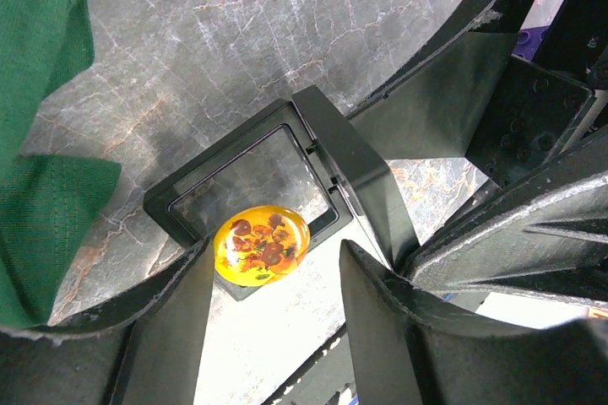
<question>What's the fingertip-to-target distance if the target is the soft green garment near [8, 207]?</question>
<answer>3.6 inches</answer>
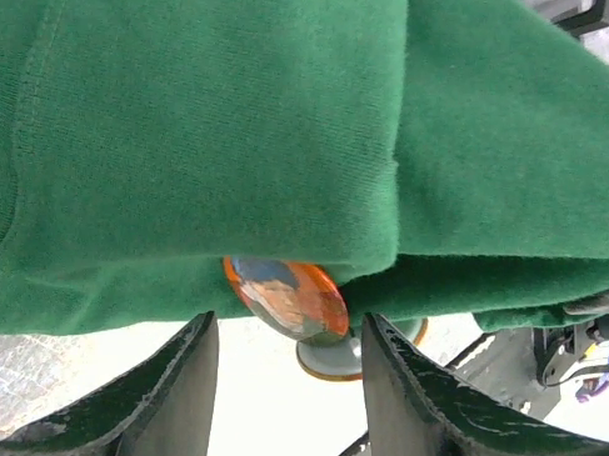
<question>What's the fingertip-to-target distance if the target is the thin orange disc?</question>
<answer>0.6 inches</answer>
